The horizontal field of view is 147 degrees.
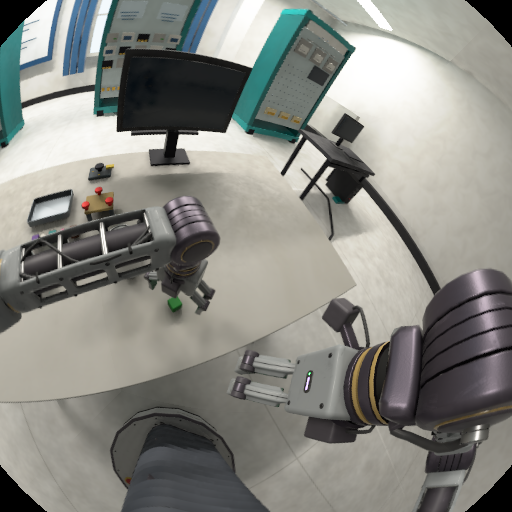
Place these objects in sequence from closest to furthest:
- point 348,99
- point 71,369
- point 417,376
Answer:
point 417,376 → point 71,369 → point 348,99

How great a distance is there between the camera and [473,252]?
223.5cm

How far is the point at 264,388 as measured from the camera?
0.514ft

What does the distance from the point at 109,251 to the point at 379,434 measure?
2.315m

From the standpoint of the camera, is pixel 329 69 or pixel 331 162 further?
pixel 329 69

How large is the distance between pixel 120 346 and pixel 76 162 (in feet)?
2.633

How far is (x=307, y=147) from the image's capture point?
395.5cm

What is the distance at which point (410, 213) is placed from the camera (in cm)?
336.2

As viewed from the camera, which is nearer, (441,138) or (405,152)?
(441,138)

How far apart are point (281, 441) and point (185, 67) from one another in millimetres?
1950

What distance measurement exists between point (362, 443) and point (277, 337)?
133.2 centimetres

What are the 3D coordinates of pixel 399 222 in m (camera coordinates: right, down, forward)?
(3.085, -0.720, 3.472)

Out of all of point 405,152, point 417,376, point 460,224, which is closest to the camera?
point 417,376

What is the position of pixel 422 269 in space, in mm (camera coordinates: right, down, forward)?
(3512, 285, 3168)

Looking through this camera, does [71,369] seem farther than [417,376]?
Yes

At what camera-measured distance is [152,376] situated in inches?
13.83

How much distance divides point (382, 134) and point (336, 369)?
17.146 feet

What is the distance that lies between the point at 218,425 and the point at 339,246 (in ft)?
7.025

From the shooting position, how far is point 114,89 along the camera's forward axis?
172.7cm

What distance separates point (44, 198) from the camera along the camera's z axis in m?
0.400

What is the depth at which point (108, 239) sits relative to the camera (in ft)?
0.601

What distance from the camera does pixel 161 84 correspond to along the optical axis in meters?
0.450

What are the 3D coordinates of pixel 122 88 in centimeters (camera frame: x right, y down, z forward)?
(-45.1, -56.5, 39.1)
